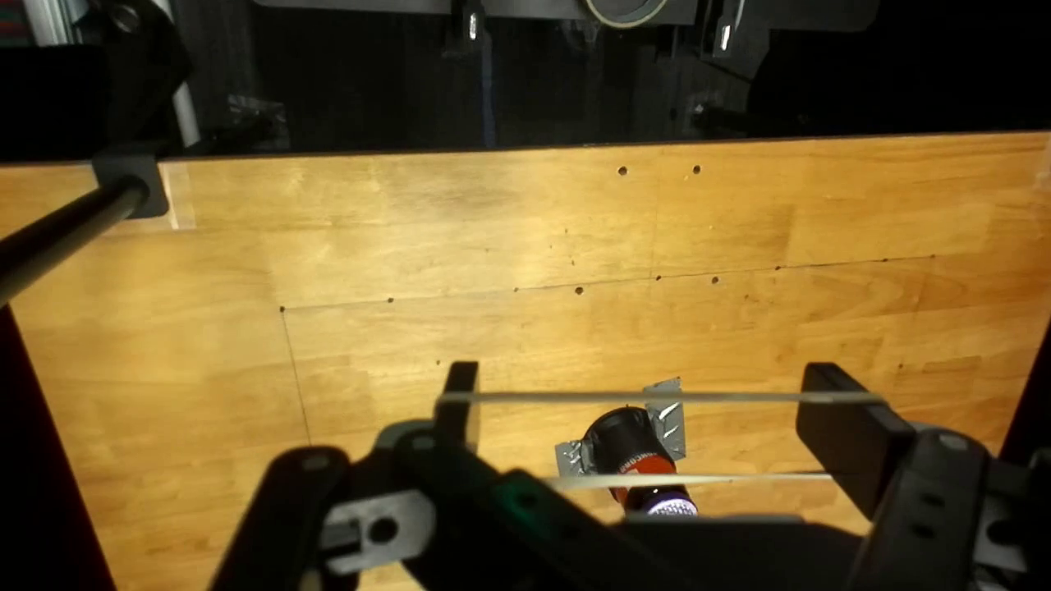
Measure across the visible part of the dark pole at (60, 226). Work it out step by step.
Physical size ≈ 3.0 cm
Endpoints: (51, 213), (76, 249)
Apparent size = √((76 − 51)² + (249 − 213)²) = 44 px
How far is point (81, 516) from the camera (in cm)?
62.8
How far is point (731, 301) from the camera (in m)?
0.690
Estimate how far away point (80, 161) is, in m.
0.499
